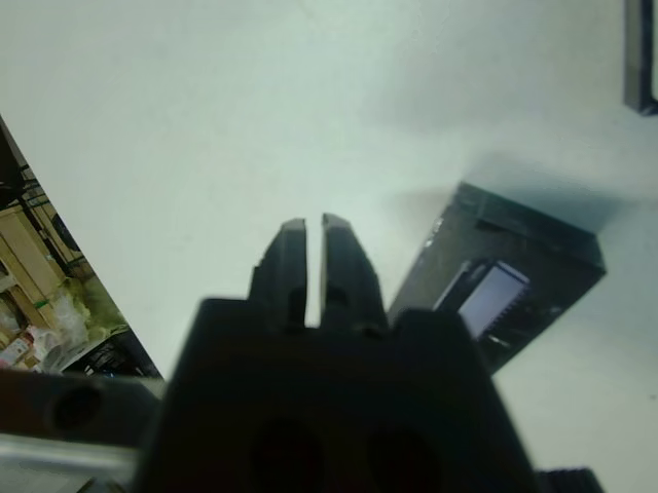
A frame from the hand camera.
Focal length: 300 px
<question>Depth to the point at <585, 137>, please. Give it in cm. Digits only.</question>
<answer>10.0</answer>
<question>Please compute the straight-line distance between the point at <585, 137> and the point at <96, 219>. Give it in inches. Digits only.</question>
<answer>16.4</answer>
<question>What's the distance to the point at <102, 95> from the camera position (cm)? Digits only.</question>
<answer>22.7</answer>
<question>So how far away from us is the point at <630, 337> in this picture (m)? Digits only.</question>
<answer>0.120</answer>
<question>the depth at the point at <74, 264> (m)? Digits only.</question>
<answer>1.808</answer>
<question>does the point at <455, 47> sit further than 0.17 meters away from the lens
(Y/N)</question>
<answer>N</answer>
